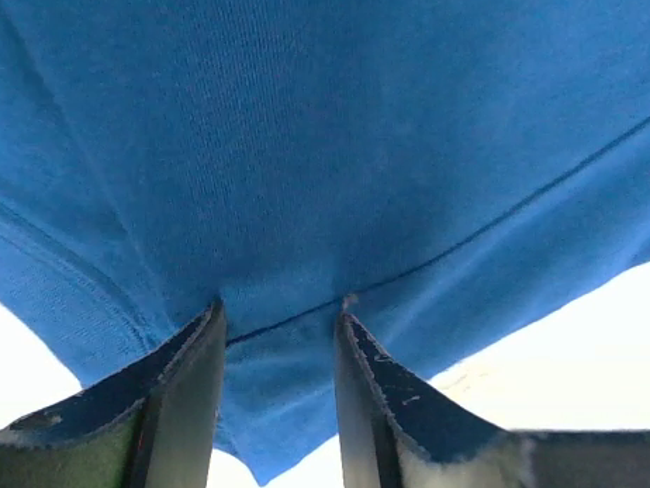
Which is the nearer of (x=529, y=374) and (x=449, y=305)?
(x=449, y=305)

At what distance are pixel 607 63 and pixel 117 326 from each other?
138 mm

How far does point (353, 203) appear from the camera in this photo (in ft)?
0.45

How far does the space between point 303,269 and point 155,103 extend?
0.187 ft

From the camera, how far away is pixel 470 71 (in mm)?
119

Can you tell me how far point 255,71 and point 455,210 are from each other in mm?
62

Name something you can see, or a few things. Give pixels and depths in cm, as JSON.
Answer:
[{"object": "blue cloth", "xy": [303, 87], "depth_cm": 11.5}]

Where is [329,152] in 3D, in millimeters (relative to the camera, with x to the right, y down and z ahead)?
(1, -21, 126)

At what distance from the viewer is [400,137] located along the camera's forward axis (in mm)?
127

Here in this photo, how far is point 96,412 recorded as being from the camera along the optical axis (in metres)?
0.08

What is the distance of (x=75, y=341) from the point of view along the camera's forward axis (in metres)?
0.15

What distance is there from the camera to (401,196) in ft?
0.45

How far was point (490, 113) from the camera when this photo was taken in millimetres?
127

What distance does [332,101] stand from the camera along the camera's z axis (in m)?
0.12

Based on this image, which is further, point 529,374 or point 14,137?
point 529,374

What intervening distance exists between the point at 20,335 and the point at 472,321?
0.435 ft

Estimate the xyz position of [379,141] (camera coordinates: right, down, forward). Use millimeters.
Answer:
(12, -23, 127)

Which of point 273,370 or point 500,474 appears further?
point 273,370
